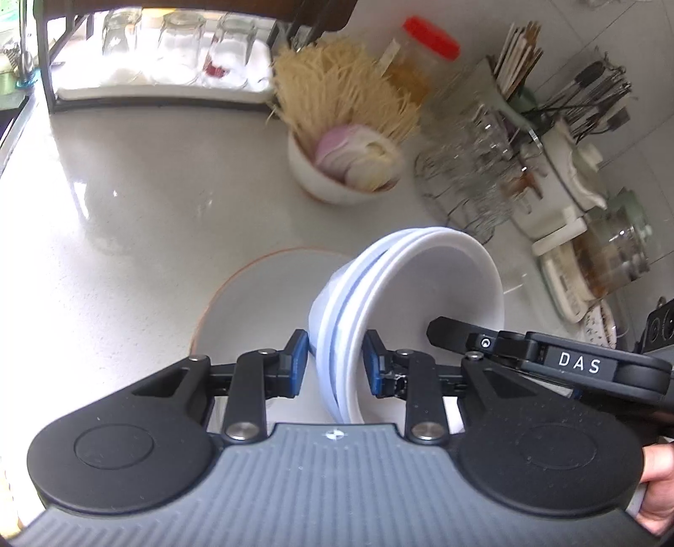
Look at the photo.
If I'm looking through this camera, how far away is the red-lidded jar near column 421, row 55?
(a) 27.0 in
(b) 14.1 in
(b)

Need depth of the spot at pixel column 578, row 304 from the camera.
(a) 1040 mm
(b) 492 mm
(b)

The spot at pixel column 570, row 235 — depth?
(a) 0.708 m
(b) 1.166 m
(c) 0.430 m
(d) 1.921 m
(c)

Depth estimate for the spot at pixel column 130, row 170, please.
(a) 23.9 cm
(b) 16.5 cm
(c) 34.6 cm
(a)

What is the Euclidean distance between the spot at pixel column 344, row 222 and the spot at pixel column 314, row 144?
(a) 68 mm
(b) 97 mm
(b)

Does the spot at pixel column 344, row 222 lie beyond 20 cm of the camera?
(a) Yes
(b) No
(a)

